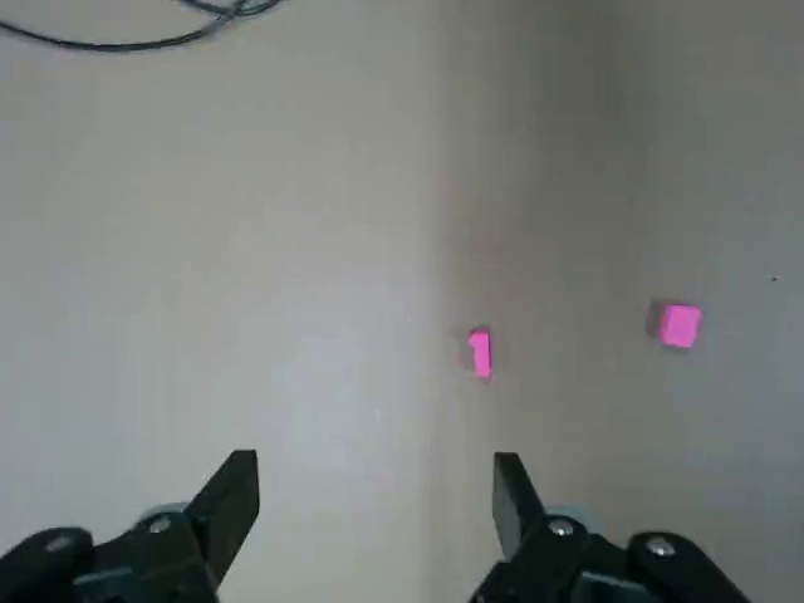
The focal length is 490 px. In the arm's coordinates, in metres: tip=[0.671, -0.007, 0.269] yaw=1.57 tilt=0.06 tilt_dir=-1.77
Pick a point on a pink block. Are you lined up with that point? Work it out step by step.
Pink block: at (680, 323)
Spot straight below the gripper: (417, 330)
Offset right in the picture ~ 0.215 m
Offset up in the picture ~ 0.010 m
Picture right, in the arm's axes = (cos(yaw), sin(yaw)) = (cos(1.57), sin(1.57)) = (0.001, 1.000)
Picture up, in the arm's axes = (-sin(yaw), cos(yaw)) = (-1.000, 0.001)
Move = offset right * picture right + offset up * picture up = 0.215 * (0.001, 1.000) + 0.010 * (-1.000, 0.001) = (-0.010, 0.215) m
New position = tip + move = (0.671, -0.007) + (-0.010, 0.215) = (0.661, 0.208) m
Distance to move = sqrt((-0.010)**2 + 0.215**2) = 0.215 m
Lined up (within 0.02 m)? 0.215 >= 0.02, so no
